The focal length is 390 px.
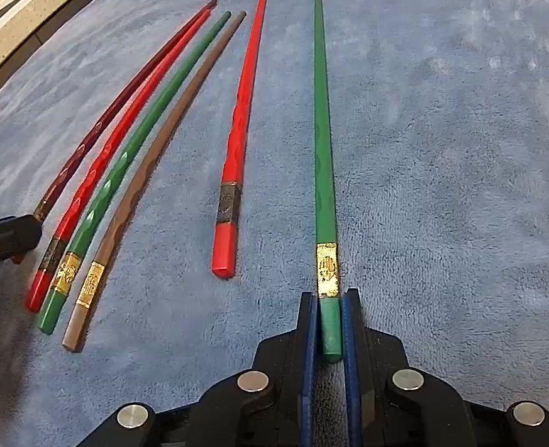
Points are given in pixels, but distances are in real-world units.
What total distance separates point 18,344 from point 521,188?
9.09 inches

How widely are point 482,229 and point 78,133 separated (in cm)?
23.6

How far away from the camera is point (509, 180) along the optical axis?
12.5 centimetres

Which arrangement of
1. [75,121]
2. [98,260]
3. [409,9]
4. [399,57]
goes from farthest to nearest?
1. [75,121]
2. [409,9]
3. [399,57]
4. [98,260]

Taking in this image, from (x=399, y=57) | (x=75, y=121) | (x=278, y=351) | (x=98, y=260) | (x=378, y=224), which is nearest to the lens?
(x=278, y=351)

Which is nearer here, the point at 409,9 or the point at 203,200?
the point at 203,200

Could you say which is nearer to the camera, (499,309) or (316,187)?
(499,309)

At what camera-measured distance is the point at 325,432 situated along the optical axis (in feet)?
0.336

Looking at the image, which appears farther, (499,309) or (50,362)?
(50,362)

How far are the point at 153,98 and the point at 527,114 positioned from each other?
203mm

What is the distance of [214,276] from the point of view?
0.467 feet

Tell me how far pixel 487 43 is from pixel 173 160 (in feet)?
0.568

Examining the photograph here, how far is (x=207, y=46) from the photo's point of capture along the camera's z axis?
237mm

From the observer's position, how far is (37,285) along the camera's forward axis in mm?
163

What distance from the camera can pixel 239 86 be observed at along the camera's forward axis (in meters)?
0.193

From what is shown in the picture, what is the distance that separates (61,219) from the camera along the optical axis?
0.181 m

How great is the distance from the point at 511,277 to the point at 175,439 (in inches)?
4.23

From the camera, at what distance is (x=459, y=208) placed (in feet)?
0.415

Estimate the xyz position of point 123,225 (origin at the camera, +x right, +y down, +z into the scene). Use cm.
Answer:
(-6.8, 0.1, 16.7)

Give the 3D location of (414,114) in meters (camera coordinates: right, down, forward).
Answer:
(0.059, -0.047, 0.155)

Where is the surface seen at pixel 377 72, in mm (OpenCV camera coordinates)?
(49, -75, 177)

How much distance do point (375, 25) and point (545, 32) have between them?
0.335ft

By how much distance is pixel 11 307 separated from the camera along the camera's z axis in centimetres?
16.8
